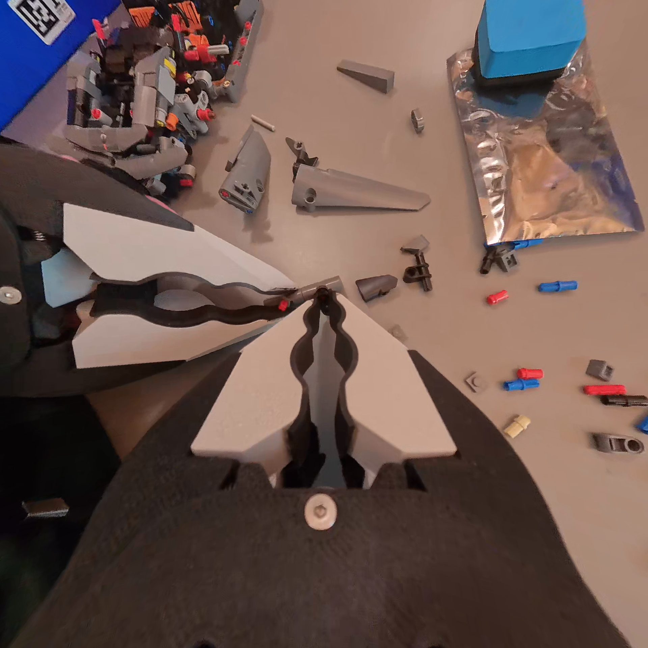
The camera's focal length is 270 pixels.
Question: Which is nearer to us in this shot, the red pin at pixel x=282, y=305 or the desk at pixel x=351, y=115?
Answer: The red pin

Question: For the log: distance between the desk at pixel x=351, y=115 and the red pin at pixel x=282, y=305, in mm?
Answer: Around 154 millimeters

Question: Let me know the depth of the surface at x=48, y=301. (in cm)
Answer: Around 11.1 centimeters

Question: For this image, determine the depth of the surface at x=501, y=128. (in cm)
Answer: Around 16.9 centimeters

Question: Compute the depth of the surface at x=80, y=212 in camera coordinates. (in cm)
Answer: Around 9.4 centimeters

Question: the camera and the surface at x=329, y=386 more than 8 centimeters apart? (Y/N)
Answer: Y

